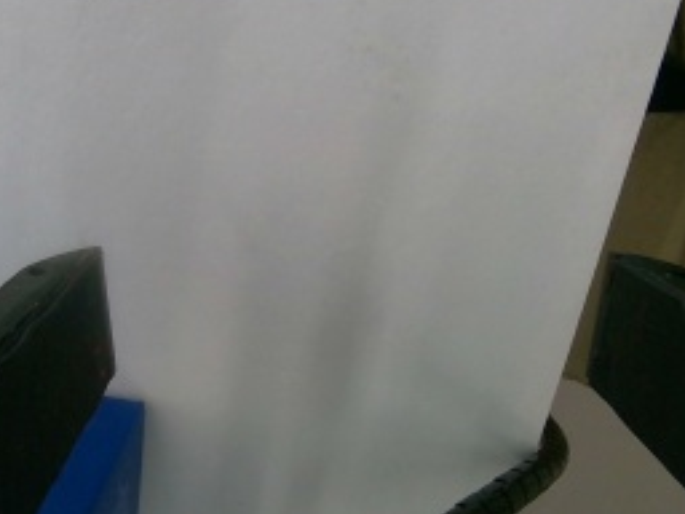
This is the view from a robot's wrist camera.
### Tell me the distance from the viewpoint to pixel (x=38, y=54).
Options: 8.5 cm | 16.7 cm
16.7 cm

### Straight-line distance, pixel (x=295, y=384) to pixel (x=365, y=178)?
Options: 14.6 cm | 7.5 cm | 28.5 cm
7.5 cm

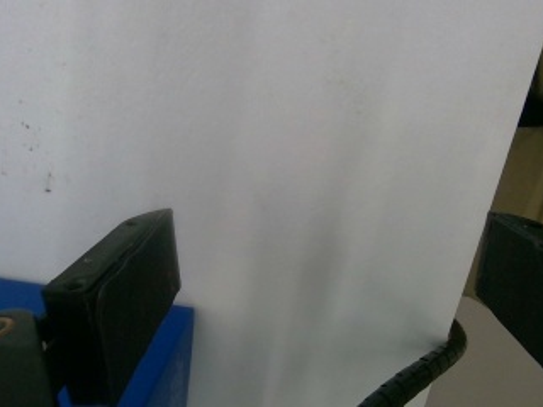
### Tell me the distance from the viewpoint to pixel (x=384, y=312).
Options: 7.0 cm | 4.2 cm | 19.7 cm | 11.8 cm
19.7 cm

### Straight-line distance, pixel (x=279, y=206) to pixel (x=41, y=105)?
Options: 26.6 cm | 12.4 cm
12.4 cm

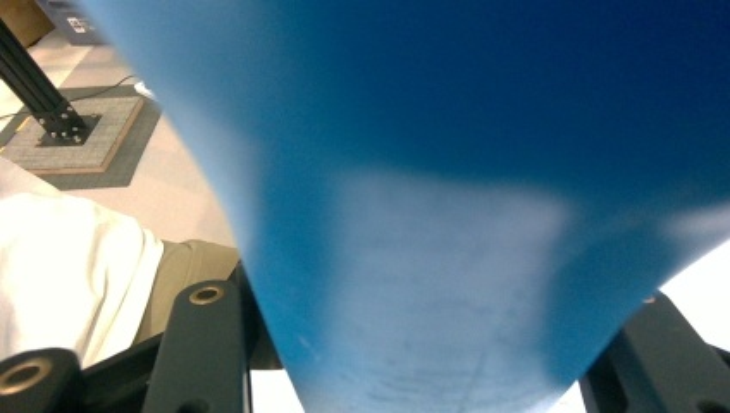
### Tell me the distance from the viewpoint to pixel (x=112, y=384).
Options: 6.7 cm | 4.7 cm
6.7 cm

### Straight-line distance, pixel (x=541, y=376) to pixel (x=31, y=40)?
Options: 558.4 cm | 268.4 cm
268.4 cm

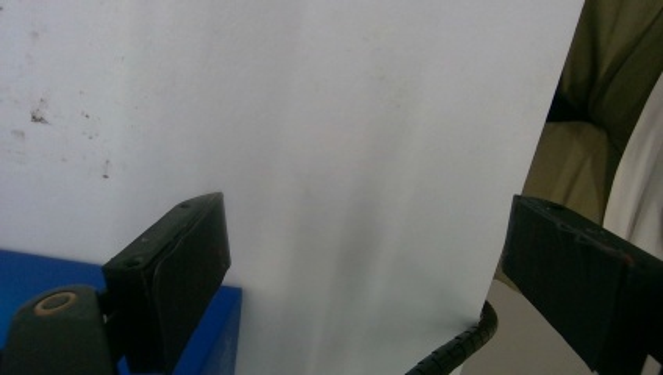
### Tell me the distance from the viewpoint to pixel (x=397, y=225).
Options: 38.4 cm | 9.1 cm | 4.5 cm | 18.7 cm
18.7 cm

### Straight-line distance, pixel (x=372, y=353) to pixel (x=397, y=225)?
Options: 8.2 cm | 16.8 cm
8.2 cm

